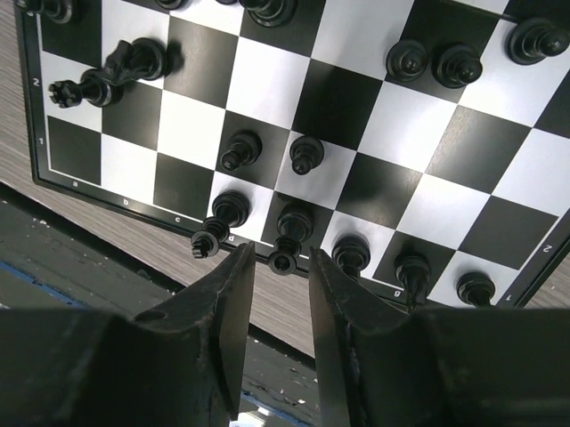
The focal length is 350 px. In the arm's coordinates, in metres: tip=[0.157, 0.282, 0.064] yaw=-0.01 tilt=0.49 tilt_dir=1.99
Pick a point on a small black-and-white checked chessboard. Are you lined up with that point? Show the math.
Small black-and-white checked chessboard: at (454, 175)
Going straight down, the gripper lands at: (279, 255)
Gap right in the image: about 0.071 m
Gap up in the image: about 0.030 m
Image right, in the arm's axes = (cos(yaw), sin(yaw)) = (cos(-0.01), sin(-0.01)) = (1.000, -0.010)
Image up, in the arm's axes = (-sin(yaw), cos(yaw)) = (0.010, 1.000)
Move = gap right * image right + gap up * image up = 0.071 * (1.000, -0.010) + 0.030 * (0.010, 1.000) = (0.071, 0.029) m
Goal = tip + move = (0.157, 0.282) + (0.071, 0.029) = (0.228, 0.311) m
Length of the move = sqrt(0.071^2 + 0.029^2) = 0.077 m
Lined up (within 0.02 m)? 0.077 >= 0.02, so no
